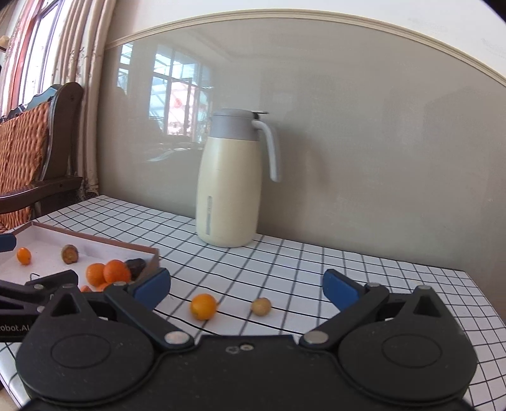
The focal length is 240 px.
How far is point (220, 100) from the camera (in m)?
0.544
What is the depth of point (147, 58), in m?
0.568
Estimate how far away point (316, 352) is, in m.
0.052
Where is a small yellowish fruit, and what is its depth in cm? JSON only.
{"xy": [261, 306], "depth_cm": 29.9}
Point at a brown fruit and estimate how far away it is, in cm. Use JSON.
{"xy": [70, 254], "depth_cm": 33.1}
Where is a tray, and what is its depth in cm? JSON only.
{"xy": [47, 247], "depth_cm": 35.8}
